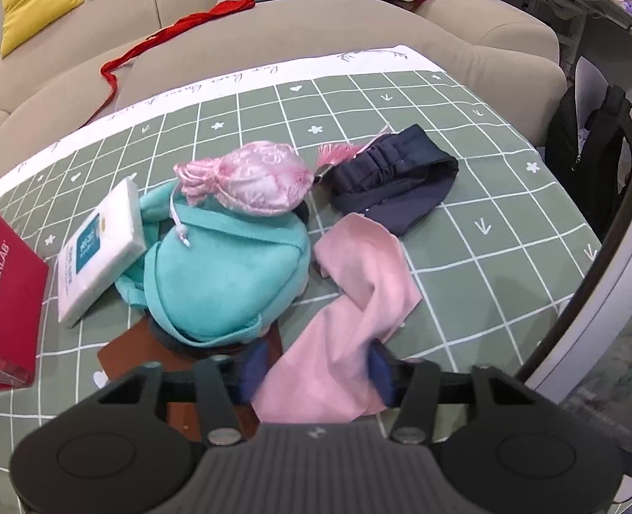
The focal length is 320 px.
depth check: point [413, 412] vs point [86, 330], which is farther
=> Point [86, 330].
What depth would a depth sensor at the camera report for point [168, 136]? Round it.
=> 30 cm.
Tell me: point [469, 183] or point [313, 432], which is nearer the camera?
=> Point [313, 432].
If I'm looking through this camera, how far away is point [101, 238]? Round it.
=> 17 cm.
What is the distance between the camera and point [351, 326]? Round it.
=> 15 cm.
